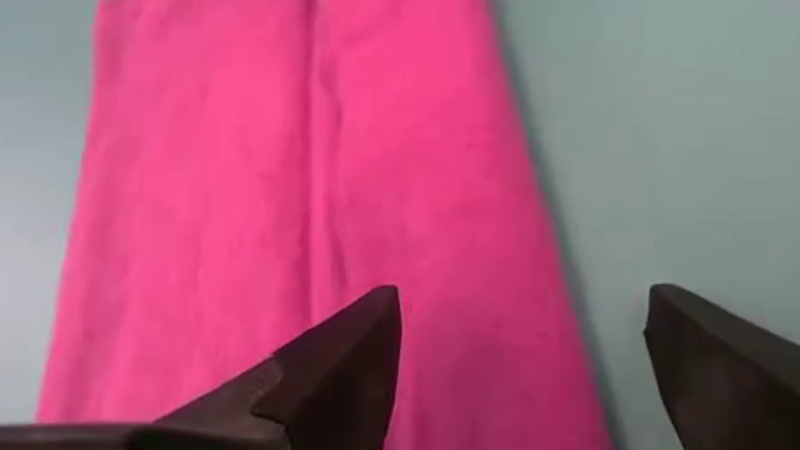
[request] How far sideways must you move the gripper to be aligned with the cloth near x=305, y=170?
[reply] Left: 5.7 centimetres.
[request] Tell me whether the cloth near x=305, y=170 is above or below the gripper axis in the wrist view, and how far.
[reply] Up: 1.5 centimetres.
[request] Report the distance the cloth near x=305, y=170 lies ahead of the fingertips along the gripper's heading.
[reply] 5.4 centimetres.
